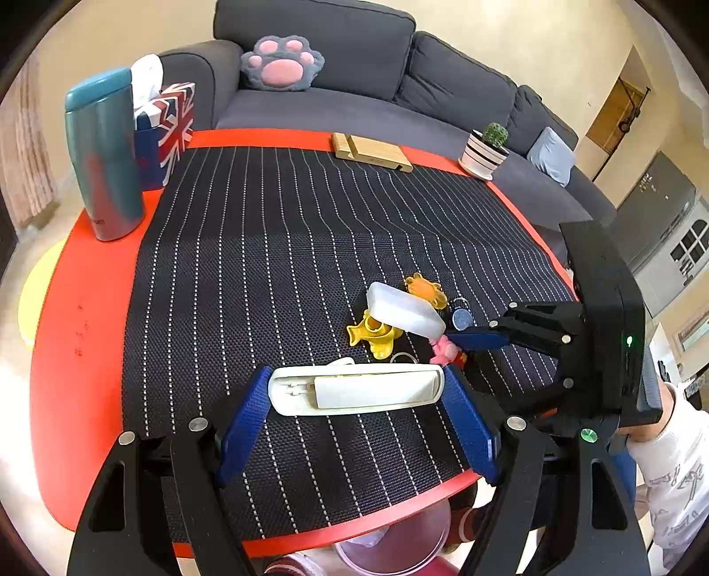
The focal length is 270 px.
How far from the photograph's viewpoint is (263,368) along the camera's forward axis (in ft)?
0.35

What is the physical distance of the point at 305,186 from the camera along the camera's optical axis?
297mm

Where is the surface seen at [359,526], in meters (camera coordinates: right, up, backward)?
(0.001, -0.136, -0.123)

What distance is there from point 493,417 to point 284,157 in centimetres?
37.6

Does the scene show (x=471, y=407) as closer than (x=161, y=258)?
Yes

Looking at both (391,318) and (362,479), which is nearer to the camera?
(362,479)

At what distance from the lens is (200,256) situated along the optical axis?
196 millimetres

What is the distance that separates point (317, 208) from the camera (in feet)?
0.92

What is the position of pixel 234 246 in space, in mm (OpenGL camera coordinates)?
(-103, 45, -209)

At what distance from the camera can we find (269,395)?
106mm

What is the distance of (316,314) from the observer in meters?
0.20

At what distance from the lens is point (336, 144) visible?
36.9 centimetres

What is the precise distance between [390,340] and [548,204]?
47.87 inches

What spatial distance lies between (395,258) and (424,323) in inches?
3.75

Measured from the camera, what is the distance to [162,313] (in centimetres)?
16.3

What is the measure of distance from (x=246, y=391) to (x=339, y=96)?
3.342ft

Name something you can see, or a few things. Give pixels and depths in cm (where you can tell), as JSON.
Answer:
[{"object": "teal flask", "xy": [103, 155]}, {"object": "clear bin", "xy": [394, 545]}, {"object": "Union Jack tissue box", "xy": [166, 129], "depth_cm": 19.7}, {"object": "potted cactus", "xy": [485, 149], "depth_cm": 44.8}, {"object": "long white plastic case", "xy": [355, 390], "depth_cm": 10.7}, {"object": "wooden stand", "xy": [370, 153], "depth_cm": 37.6}]

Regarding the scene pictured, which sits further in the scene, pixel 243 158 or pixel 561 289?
pixel 561 289
